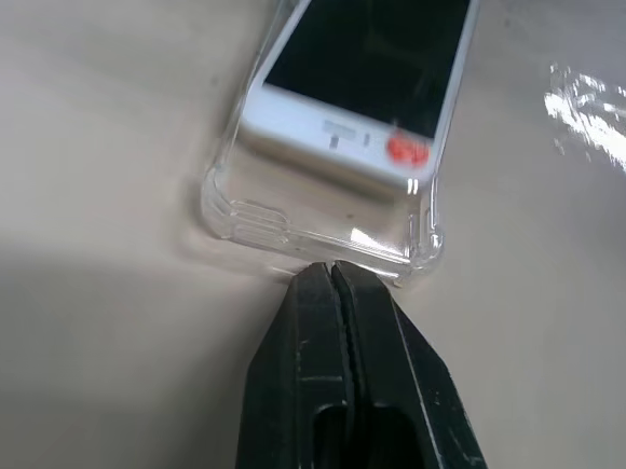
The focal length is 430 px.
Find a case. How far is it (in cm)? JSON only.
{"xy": [262, 202], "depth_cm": 10.7}
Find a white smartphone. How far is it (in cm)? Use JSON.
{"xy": [353, 91], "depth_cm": 11.6}
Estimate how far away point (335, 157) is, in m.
0.107
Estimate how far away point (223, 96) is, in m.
0.120
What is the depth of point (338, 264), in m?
0.093
